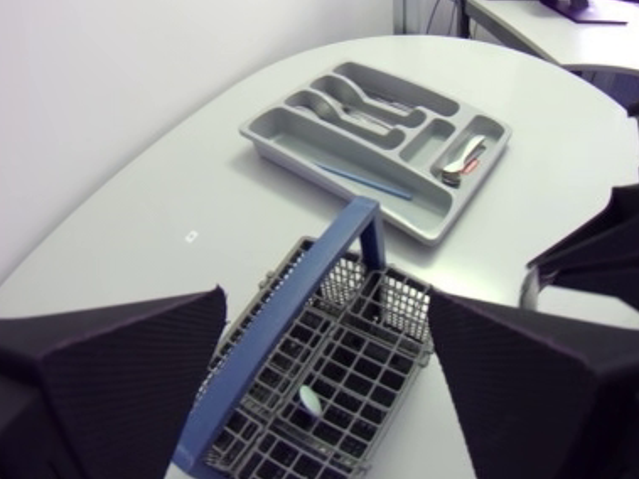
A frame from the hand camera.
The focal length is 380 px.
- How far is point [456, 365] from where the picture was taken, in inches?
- 3.5 in
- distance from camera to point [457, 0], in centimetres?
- 116.9 cm
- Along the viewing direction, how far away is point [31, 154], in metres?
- 0.500 m
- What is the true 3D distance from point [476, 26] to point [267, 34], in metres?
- 0.966 m
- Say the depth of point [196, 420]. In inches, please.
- 6.7 in
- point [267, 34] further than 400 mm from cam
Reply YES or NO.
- YES
